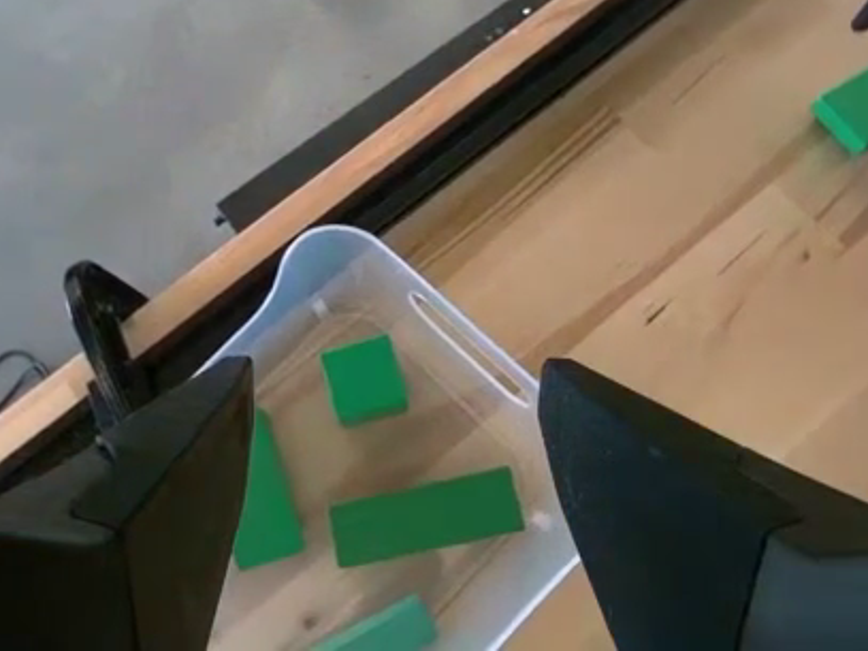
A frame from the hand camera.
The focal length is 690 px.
(1) How far forward is the white bin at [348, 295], measured from the fingertips along where the gripper points?
Solution: 205 millimeters.
(2) Robot self-check: advance 90 millimeters in gripper direction; still short of the small green block at [363, 372]? Reply YES or NO.
Solution: YES.
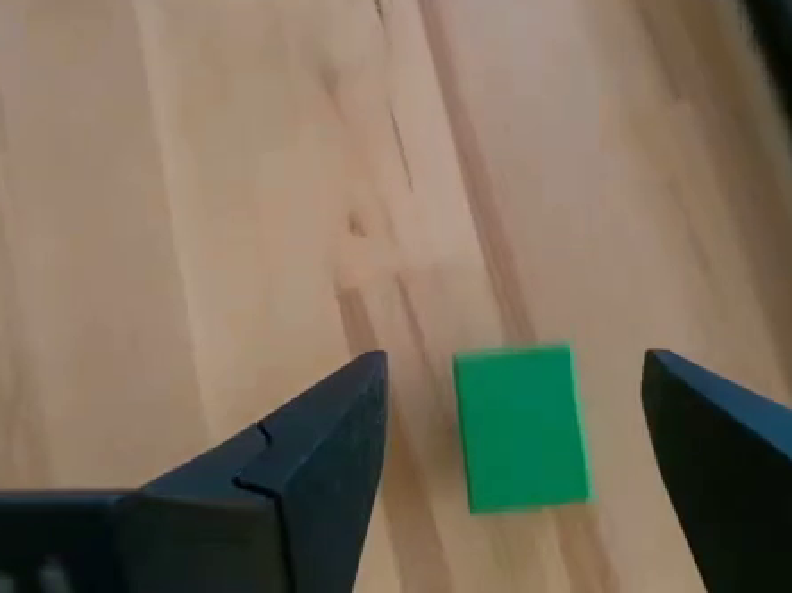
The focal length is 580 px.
(3) How far forward is the green block, measured from the fingertips along where the gripper points?
Solution: 28 millimeters.
